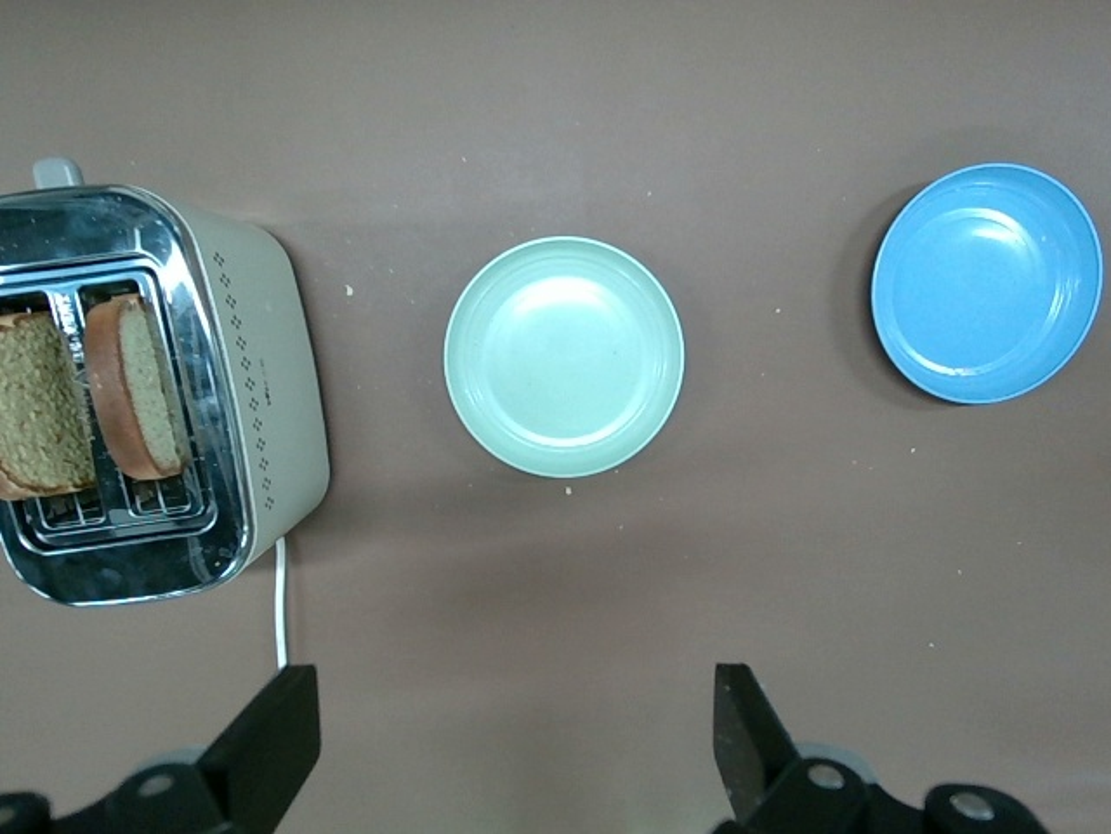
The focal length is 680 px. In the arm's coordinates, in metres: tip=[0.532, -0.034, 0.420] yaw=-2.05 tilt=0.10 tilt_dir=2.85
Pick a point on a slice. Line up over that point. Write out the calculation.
Slice: at (136, 416)
Spot straight below the gripper: (540, 407)
Error right in the picture ≈ -0.212 m
Error up in the picture ≈ 0.035 m
Picture right, in the arm's axes = (cos(yaw), sin(yaw)) = (cos(-2.05), sin(-2.05)) = (-0.461, -0.887)
Picture up, in the arm's axes = (-sin(yaw), cos(yaw)) = (0.887, -0.461)
Move = error right × picture right + error up × picture up = -0.212 × (-0.461, -0.887) + 0.035 × (0.887, -0.461) = (0.129, 0.172) m
Target = tip + move = (0.532, -0.034) + (0.129, 0.172) = (0.661, 0.138) m
Distance to move = √(0.129² + 0.172²) = 0.215 m
Lined up already (within 0.02 m)? 0.215 ≥ 0.02, so no
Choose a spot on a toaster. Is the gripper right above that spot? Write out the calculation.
Toaster: at (125, 539)
Spot straight below the gripper: (540, 407)
Error right in the picture ≈ -0.252 m
Error up in the picture ≈ -0.046 m
Picture right, in the arm's axes = (cos(yaw), sin(yaw)) = (cos(-2.05), sin(-2.05)) = (-0.461, -0.887)
Picture up, in the arm's axes = (-sin(yaw), cos(yaw)) = (0.887, -0.461)
Move = error right × picture right + error up × picture up = -0.252 × (-0.461, -0.887) + (-0.046) × (0.887, -0.461) = (0.075, 0.245) m
Target = tip + move = (0.532, -0.034) + (0.075, 0.245) = (0.607, 0.211) m
Distance to move = √(0.075² + 0.245²) = 0.256 m
Lined up (within 0.02 m)? 0.256 ≥ 0.02, so no
